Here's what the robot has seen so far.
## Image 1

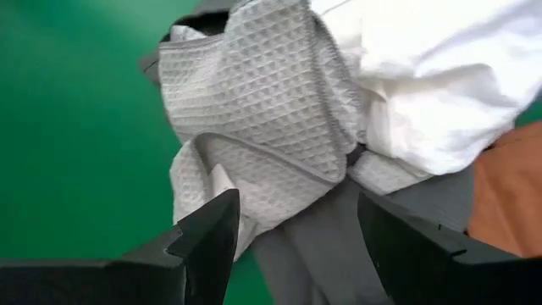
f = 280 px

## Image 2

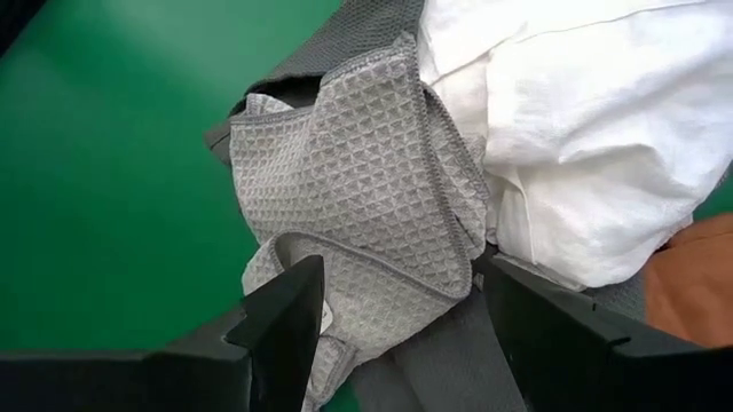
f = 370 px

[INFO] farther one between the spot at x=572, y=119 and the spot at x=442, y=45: spot at x=442, y=45
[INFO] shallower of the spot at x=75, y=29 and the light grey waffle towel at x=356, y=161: light grey waffle towel at x=356, y=161
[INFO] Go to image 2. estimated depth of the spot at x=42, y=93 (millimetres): 397
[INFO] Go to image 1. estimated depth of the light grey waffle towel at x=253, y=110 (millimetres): 177
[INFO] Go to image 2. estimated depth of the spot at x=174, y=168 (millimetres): 315
